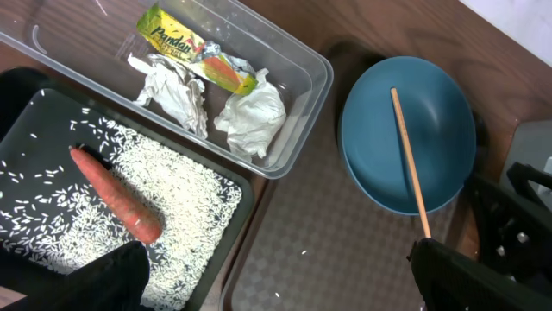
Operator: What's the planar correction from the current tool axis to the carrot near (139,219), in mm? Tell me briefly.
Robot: Go 145 mm to the left and 117 mm down.
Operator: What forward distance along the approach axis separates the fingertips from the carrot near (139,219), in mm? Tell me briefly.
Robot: Close to 162 mm.
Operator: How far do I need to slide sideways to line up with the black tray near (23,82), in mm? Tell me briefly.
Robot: Approximately 251 mm to the left.
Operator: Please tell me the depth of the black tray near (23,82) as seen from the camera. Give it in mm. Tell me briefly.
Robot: I'd say 274 mm.
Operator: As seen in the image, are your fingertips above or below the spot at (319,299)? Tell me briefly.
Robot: In the image, the fingertips are above the spot at (319,299).
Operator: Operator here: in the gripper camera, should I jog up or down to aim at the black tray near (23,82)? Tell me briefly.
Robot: Up from the camera's view.
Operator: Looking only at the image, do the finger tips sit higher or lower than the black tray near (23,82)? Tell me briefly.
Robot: In the image, the finger tips appear lower than the black tray near (23,82).
